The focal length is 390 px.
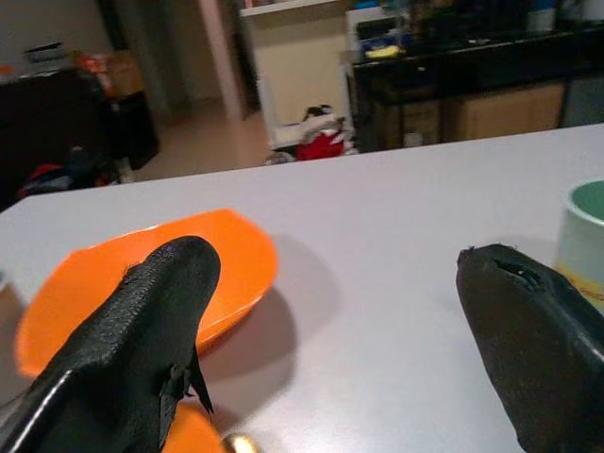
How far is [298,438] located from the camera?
23.3 cm

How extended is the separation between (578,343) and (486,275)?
25 millimetres

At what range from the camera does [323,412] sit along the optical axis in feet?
0.806

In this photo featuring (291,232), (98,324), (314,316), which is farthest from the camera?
(291,232)

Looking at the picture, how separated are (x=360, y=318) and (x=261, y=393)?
97 mm

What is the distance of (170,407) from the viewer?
7.2 cm

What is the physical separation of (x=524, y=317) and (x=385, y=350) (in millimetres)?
220

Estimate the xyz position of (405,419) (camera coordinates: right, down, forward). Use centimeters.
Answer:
(6.1, 11.7, 23.2)

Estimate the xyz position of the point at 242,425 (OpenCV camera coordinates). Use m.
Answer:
(-0.041, 0.128, 0.247)

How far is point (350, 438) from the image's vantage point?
0.228 m

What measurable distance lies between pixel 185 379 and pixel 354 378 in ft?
0.693

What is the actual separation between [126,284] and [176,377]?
0.76 inches

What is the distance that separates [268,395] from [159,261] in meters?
0.213

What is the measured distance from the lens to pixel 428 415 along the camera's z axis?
0.758 feet

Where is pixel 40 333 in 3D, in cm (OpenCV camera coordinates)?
(-19.0, 7.7, 27.4)

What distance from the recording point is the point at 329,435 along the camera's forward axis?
0.761 ft

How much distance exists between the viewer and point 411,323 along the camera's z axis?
11.79 inches

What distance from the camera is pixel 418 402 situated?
24.0cm

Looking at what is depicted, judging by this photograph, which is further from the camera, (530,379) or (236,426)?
(236,426)

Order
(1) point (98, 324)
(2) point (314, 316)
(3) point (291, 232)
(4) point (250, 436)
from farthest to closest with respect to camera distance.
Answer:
1. (3) point (291, 232)
2. (2) point (314, 316)
3. (4) point (250, 436)
4. (1) point (98, 324)

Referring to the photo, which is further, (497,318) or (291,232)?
(291,232)

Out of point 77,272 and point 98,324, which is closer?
point 98,324

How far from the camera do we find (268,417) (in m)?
0.249
